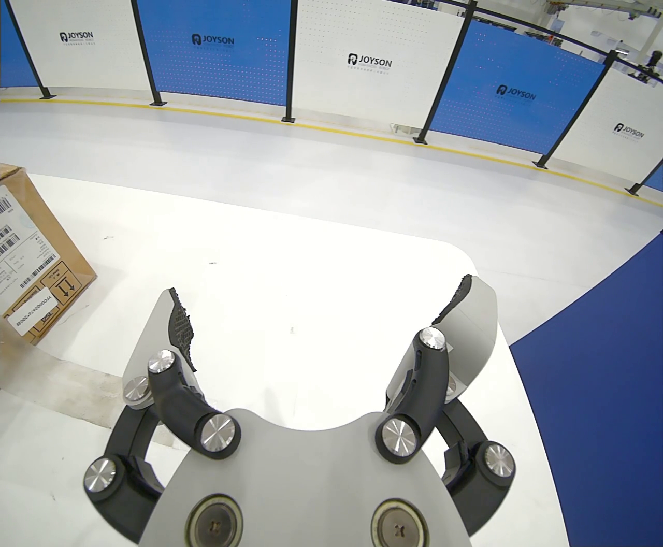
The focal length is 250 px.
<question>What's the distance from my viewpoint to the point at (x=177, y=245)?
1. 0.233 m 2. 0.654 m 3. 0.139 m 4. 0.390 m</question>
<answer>4</answer>
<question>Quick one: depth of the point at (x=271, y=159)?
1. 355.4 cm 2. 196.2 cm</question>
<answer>2</answer>
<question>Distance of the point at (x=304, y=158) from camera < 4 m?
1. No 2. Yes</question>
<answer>2</answer>
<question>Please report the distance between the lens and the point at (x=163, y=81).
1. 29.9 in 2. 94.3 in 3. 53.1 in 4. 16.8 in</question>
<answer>2</answer>
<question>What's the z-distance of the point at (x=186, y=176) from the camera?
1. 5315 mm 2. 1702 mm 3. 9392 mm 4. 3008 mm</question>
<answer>2</answer>
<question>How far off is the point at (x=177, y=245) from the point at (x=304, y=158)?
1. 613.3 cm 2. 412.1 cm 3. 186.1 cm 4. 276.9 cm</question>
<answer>3</answer>
